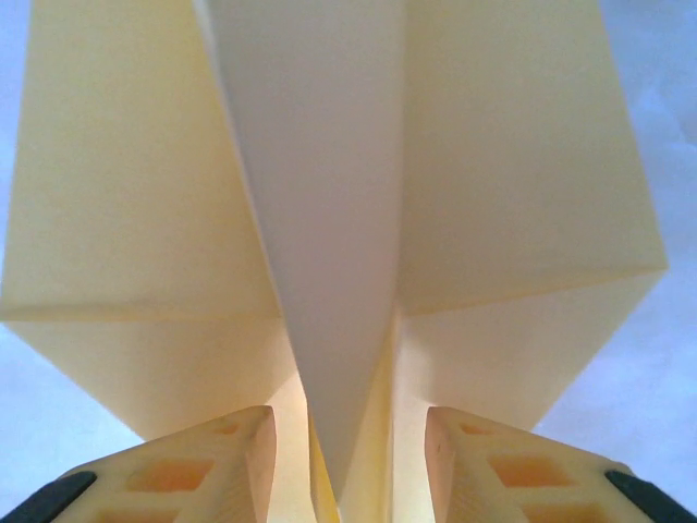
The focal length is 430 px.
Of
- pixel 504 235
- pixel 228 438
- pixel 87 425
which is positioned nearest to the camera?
pixel 228 438

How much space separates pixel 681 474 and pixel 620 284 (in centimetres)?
6.0

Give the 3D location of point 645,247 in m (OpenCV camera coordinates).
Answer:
(0.067, -0.004, 0.096)

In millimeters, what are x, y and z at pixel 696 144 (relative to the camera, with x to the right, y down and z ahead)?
(74, -26, 90)

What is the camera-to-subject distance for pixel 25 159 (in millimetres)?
94

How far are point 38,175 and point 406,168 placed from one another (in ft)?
0.270

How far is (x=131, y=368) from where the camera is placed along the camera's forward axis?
109mm

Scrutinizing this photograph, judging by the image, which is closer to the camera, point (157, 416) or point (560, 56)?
point (560, 56)

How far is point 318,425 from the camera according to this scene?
0.108 metres

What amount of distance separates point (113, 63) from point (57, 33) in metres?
0.012

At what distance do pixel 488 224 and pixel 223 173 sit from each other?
59 millimetres

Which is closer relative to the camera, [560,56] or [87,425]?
[560,56]

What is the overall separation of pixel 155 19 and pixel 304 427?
10.1 centimetres

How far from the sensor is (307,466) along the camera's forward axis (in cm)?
11.7

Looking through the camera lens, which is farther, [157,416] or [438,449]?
[157,416]

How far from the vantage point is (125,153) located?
0.306ft

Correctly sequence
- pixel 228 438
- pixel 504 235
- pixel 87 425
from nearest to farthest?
pixel 228 438 → pixel 504 235 → pixel 87 425

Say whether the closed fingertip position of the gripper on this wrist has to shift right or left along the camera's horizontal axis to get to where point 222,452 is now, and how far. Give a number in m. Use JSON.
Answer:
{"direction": "left", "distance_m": 0.021}

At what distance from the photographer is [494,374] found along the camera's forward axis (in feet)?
0.350

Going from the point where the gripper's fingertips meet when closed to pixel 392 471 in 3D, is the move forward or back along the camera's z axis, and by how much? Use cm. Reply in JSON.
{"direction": "forward", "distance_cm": 2.4}

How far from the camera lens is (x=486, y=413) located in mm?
110

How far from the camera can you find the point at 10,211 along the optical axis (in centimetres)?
9.8

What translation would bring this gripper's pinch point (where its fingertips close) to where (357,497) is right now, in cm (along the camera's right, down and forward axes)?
(0.2, 2.6, 1.9)

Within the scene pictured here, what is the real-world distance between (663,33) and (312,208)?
7.9 centimetres

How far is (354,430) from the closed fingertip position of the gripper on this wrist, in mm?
17

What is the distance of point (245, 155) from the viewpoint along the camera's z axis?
9.2 cm

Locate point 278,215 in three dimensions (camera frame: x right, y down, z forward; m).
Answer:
(-0.016, -0.011, 0.095)
